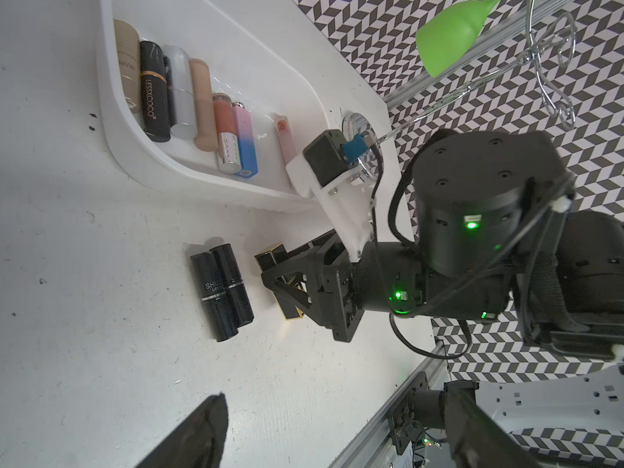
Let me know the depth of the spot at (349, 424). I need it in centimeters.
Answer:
36.2 cm.
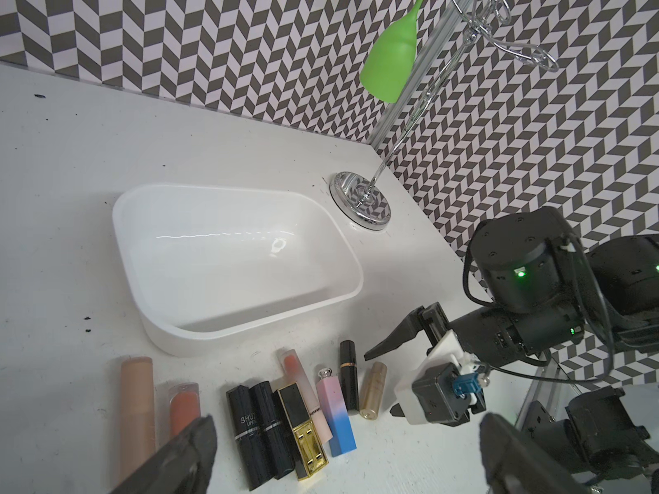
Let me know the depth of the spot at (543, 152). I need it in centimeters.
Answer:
63.0 cm.
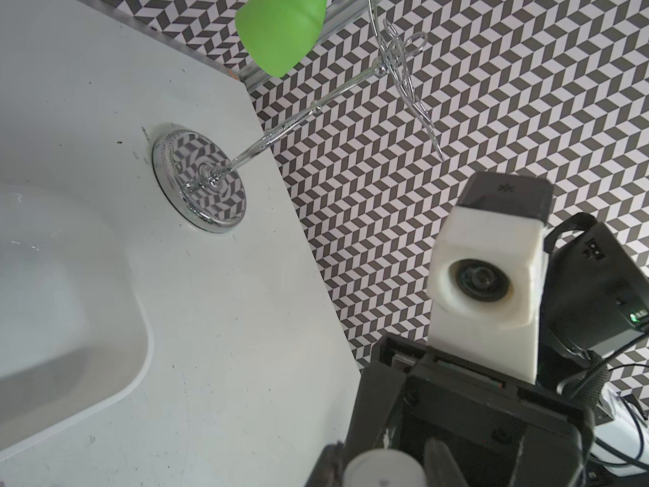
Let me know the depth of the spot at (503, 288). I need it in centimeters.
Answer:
11.0 cm.
